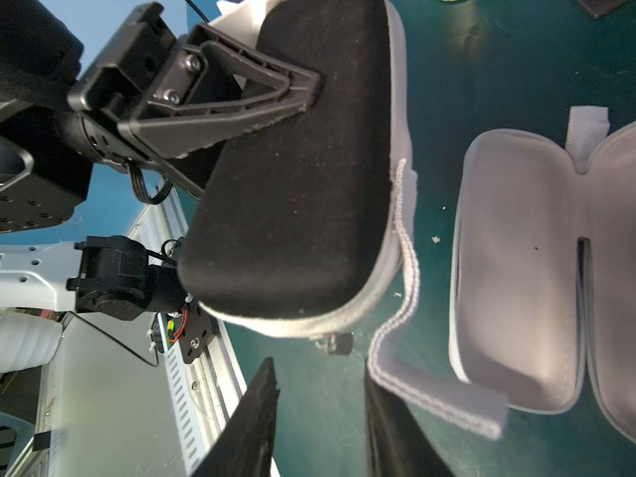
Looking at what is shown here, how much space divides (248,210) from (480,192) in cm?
18.3

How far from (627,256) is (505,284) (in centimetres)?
7.1

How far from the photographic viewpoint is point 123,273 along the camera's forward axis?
0.33 m

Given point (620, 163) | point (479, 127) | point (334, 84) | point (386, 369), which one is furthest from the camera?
point (479, 127)

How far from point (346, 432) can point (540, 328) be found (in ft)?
0.58

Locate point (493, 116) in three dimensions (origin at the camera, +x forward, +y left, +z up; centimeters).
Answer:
(25.4, -16.8, 10.9)

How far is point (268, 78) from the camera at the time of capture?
0.12m

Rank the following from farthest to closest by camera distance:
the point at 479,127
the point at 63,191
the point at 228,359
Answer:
the point at 228,359 > the point at 479,127 > the point at 63,191

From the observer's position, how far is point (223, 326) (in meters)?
0.38

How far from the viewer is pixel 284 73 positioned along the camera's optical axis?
0.12 meters

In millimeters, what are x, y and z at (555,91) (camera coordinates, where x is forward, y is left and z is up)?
(231, -206, 120)

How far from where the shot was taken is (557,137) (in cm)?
22.2

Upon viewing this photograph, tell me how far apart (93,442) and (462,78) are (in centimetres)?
77.6

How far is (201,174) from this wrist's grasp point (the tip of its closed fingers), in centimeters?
11.0

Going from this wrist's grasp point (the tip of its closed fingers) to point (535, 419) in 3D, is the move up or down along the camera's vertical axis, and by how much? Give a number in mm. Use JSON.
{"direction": "down", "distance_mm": 67}

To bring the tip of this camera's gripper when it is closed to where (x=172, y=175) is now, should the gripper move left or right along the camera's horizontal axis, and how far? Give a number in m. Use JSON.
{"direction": "left", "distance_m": 0.079}

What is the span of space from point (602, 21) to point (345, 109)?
292 mm

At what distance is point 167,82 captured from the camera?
0.383ft

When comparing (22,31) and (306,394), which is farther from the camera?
(306,394)

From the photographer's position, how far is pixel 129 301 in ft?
1.11

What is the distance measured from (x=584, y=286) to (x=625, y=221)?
48mm

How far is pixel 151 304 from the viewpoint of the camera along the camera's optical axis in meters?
0.38

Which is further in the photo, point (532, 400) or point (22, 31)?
point (532, 400)

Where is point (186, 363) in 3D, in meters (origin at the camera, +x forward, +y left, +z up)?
(0.390, 0.190, -0.167)

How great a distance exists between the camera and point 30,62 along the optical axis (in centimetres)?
13.0

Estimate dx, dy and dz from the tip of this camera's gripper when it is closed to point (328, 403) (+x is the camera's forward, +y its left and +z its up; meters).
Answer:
(0.171, -0.011, -0.103)

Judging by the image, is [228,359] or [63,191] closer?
[63,191]
